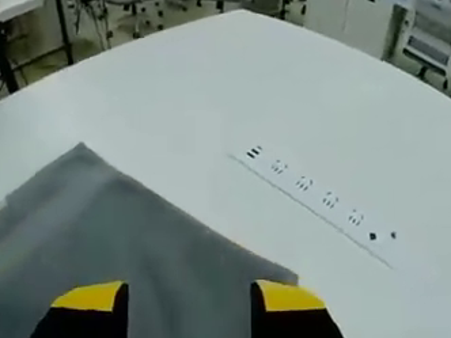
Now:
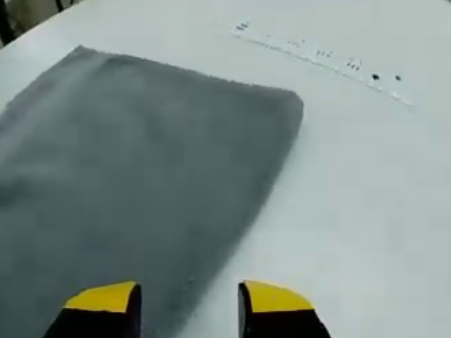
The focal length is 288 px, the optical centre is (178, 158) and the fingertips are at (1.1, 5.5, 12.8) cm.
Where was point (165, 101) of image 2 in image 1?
[164, 253]
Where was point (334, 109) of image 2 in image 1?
[328, 276]
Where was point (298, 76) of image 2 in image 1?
[299, 233]
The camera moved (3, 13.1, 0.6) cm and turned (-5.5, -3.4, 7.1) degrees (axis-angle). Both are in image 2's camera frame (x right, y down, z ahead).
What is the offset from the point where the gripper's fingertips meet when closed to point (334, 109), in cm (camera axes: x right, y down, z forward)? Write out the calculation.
Same point in image 1: (328, 276)
Lens distortion: too large to triangulate
Estimated depth: about 24.6 cm
Right of the camera: about 15.1 cm
Down from the camera: about -4.8 cm
Offset = (right, down, depth) - fingertips = (15.1, -4.8, 24.6) - (1.1, 5.5, 12.8) = (14.0, -10.3, 11.8) cm
Would the fingertips close on that exact spot? no
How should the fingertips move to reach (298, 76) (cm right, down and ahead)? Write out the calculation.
Same point in image 1: (299, 233)
Lens distortion: too large to triangulate
Estimated depth: about 28.5 cm
Right of the camera: about 13.0 cm
Down from the camera: about -8.9 cm
Offset = (right, down, depth) - fingertips = (13.0, -8.9, 28.5) - (1.1, 5.5, 12.8) = (11.9, -14.4, 15.7) cm
Would the fingertips close on that exact spot? no
